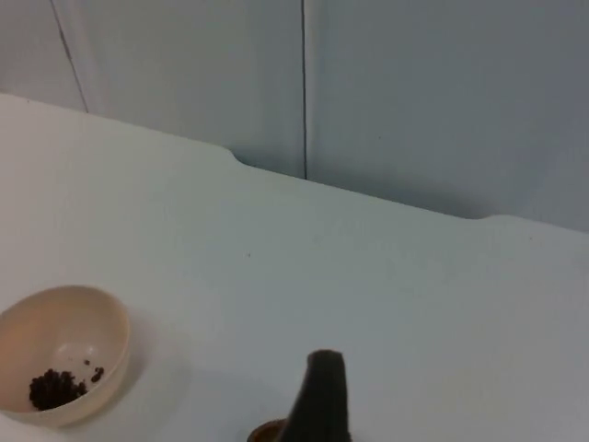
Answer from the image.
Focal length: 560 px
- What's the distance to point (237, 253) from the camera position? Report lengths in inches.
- 27.8 inches.
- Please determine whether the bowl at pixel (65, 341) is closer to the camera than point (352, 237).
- Yes.
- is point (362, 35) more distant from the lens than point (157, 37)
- No.
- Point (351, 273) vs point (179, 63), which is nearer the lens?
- Point (351, 273).
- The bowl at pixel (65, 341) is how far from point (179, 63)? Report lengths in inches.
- 16.3 inches.
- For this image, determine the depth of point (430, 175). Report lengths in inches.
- 29.7 inches.
